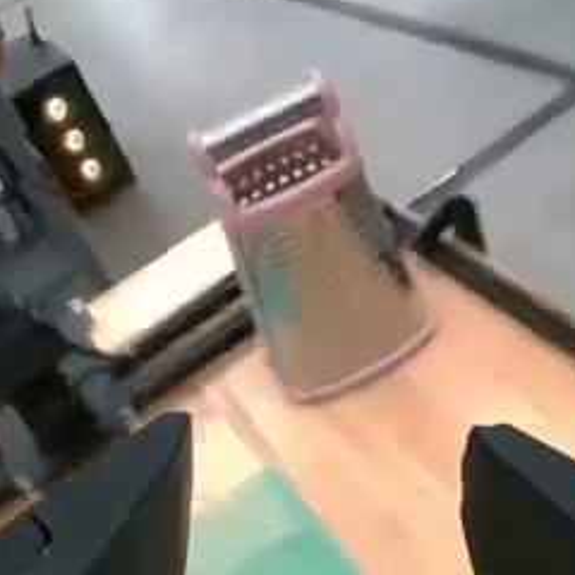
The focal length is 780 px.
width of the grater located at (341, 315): 12.0 cm
